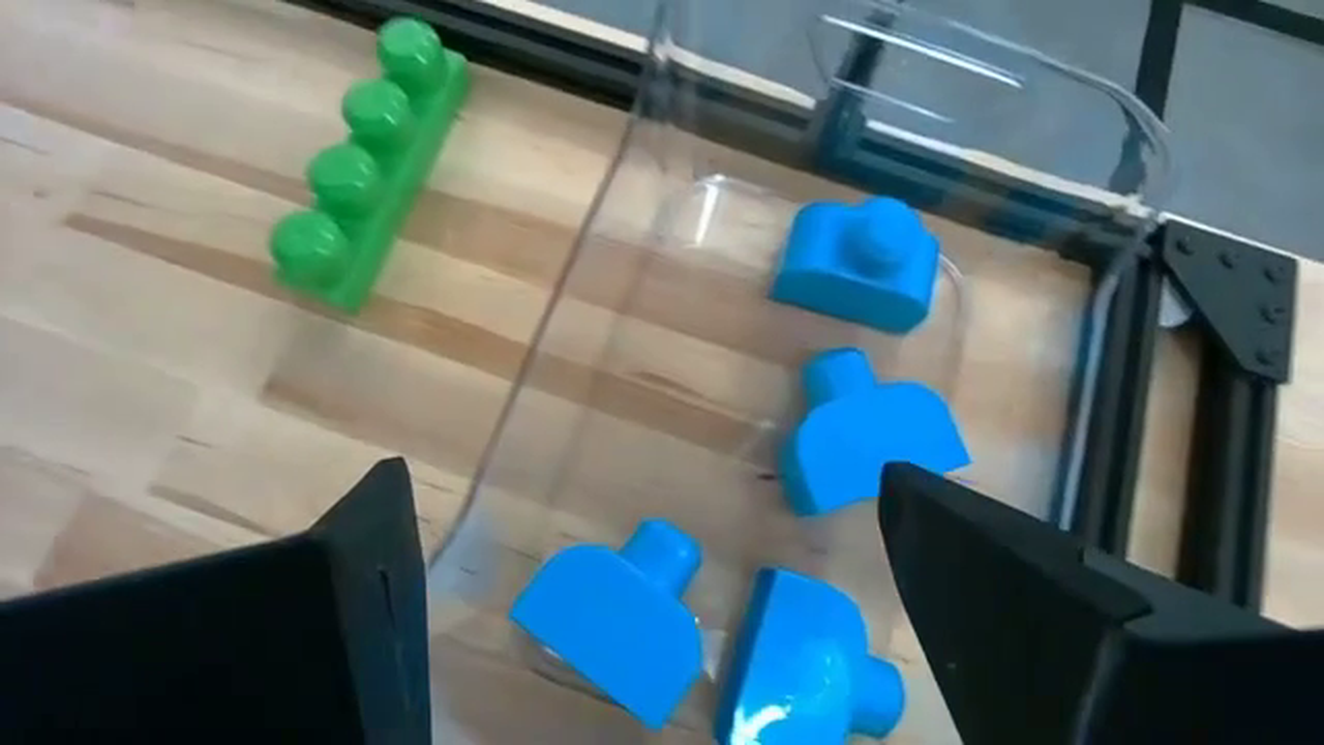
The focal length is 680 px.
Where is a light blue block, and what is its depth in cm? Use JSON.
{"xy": [876, 423], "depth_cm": 25.2}
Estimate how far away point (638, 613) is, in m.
0.230
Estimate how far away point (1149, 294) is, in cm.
29.5
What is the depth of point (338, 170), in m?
0.263
